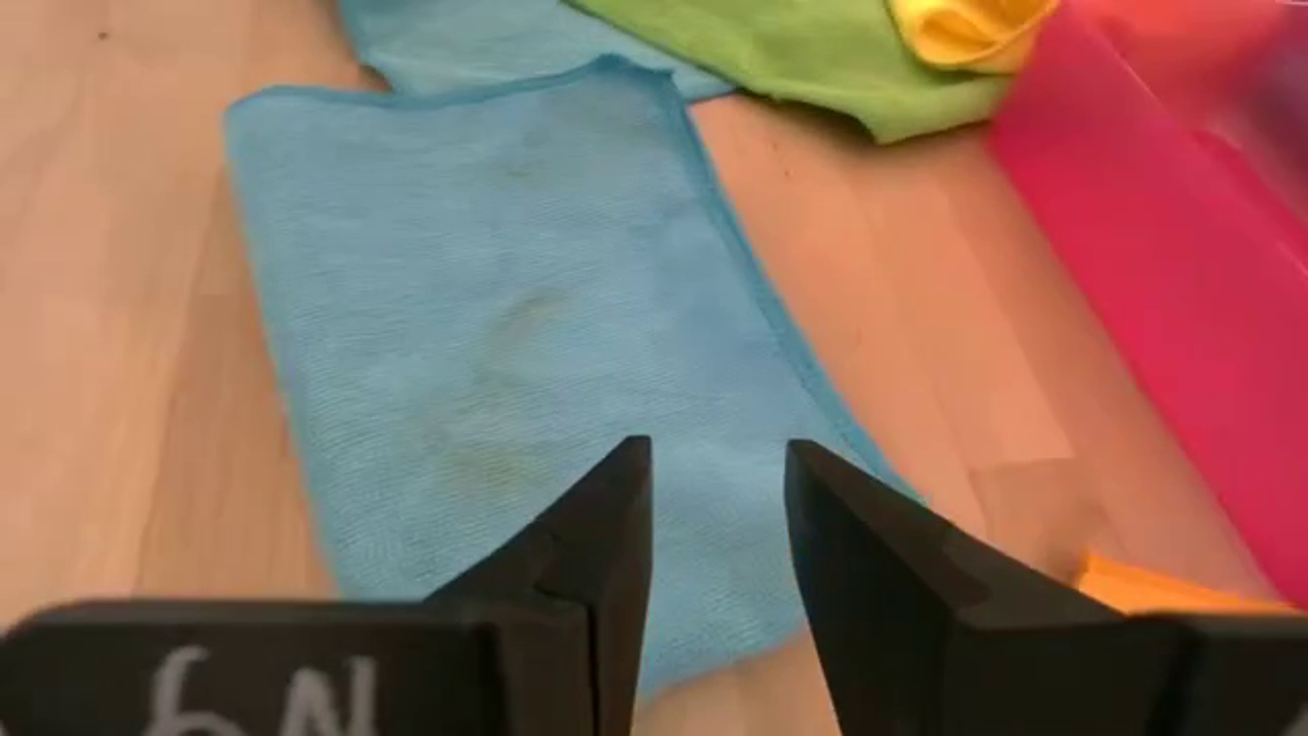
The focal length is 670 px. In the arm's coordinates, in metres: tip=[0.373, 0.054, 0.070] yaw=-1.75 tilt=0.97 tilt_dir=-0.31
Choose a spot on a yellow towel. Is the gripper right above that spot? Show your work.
Yellow towel: pixel (965, 33)
Where the gripper would land: (642, 606)
Gap right in the picture ≈ 0.145 m
Gap up in the picture ≈ 0.261 m
Picture right, in the arm's axes = (cos(yaw), sin(yaw)) = (cos(-1.75), sin(-1.75)) = (-0.178, -0.984)
Picture up, in the arm's axes = (-sin(yaw), cos(yaw)) = (0.984, -0.178)
Move = gap right * picture right + gap up * picture up = 0.145 * (-0.178, -0.984) + 0.261 * (0.984, -0.178) = (0.231, -0.189) m
New position = tip + move = (0.373, 0.054) + (0.231, -0.189) = (0.604, -0.135) m
Length of the move = sqrt(0.231^2 + (-0.189)^2) = 0.298 m
Lined up (within 0.02 m)? 0.298 >= 0.02, so no
